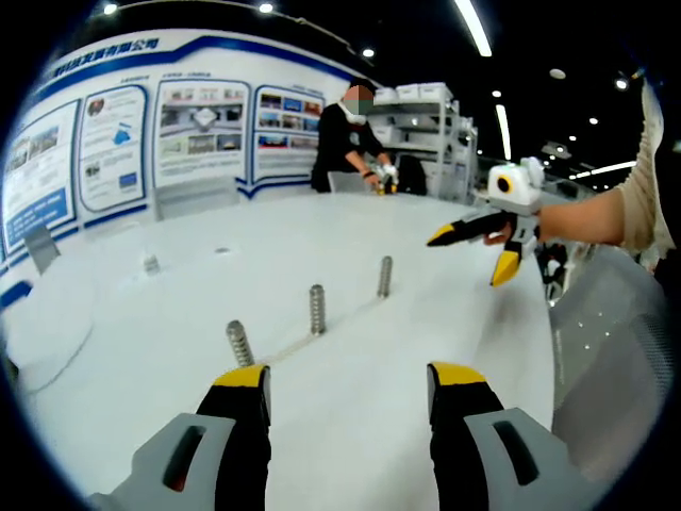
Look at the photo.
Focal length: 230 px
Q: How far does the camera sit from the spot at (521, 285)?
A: 35.3 cm
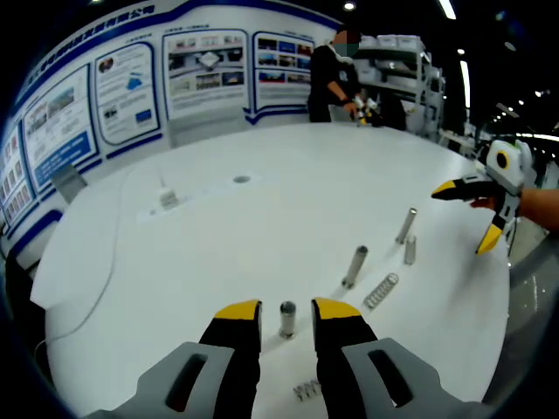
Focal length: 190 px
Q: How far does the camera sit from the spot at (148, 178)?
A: 46.7 cm
